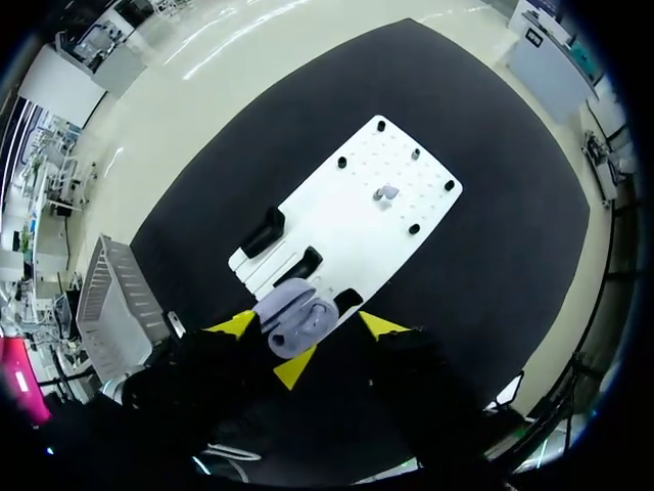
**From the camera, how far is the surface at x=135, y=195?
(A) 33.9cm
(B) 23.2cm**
(A) 33.9cm

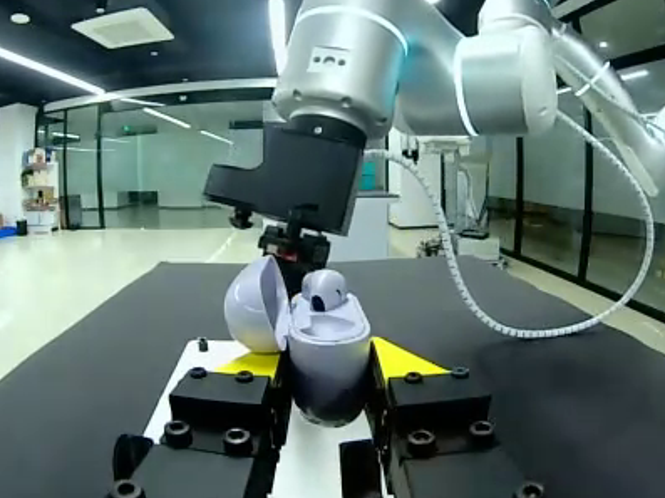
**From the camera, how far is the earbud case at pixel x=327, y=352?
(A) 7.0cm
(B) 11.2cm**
(B) 11.2cm

